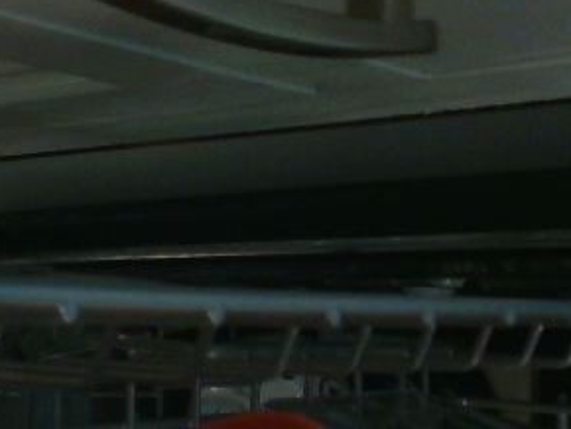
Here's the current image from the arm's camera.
> What's the additional depth of the spot at pixel (379, 126) compared with the spot at pixel (451, 95)?
6.7 centimetres more distance.
> What's the additional depth of the spot at pixel (536, 248) compared with the spot at pixel (508, 93)?
7.5 centimetres more distance.
> What's the additional depth of the spot at pixel (146, 272) compared with the spot at pixel (518, 95)?
20.7 centimetres more distance.
> how far away is the spot at pixel (536, 248) from the spot at pixel (146, 272)
The distance is about 22.5 centimetres.
> What depth does the camera see the spot at pixel (479, 81) at?
It's roughly 40.1 centimetres from the lens.
> Tell me the distance between the spot at pixel (379, 126) and the spot at pixel (479, 81).
I get 9.6 centimetres.
